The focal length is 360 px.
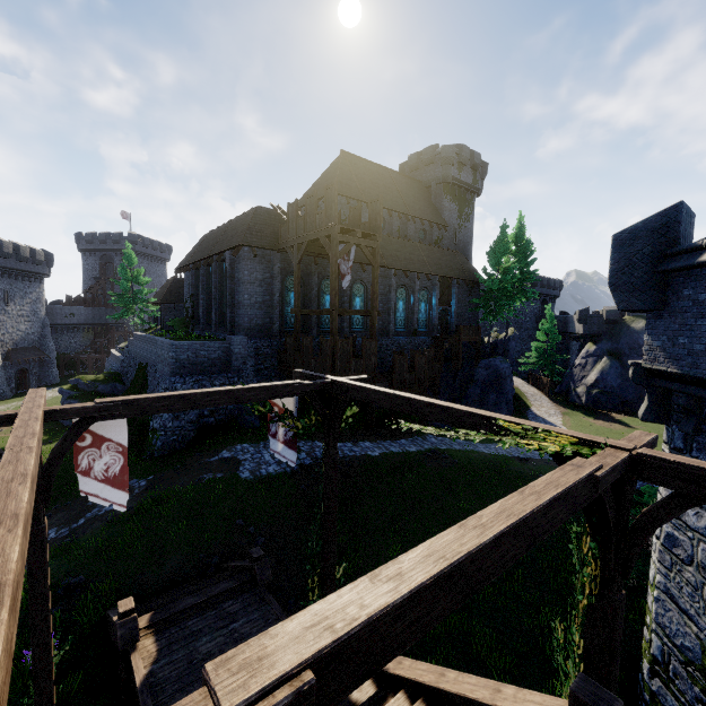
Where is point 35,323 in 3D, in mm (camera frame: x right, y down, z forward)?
(-39550, -3715, 44998)

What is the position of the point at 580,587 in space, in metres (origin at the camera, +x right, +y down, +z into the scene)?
(3.09, 3.19, 4.93)

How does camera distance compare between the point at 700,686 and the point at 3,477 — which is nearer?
the point at 3,477

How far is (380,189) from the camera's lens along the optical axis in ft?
114

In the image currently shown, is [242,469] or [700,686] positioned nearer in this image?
[700,686]

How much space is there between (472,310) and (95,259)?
2566 inches

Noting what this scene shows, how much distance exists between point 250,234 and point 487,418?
21293 millimetres

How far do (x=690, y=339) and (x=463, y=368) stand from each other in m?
29.0

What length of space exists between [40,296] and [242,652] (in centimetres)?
5958

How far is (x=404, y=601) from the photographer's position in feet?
6.34

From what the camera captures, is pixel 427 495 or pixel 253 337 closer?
pixel 427 495

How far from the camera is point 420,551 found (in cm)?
230

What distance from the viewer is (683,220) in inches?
302

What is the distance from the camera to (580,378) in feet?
146

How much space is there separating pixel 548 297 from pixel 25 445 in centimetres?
7320

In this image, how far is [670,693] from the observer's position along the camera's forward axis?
26.3ft

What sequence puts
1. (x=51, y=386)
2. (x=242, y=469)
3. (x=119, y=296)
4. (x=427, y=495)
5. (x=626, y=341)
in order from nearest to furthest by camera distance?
(x=242, y=469), (x=427, y=495), (x=119, y=296), (x=626, y=341), (x=51, y=386)

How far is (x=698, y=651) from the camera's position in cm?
733

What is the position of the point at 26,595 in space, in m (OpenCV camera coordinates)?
(-9.04, 6.72, 10.05)

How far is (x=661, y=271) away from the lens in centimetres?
772

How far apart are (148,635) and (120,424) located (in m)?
4.88

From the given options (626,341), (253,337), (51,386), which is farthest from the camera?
(51,386)

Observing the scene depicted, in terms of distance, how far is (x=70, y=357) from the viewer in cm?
5009
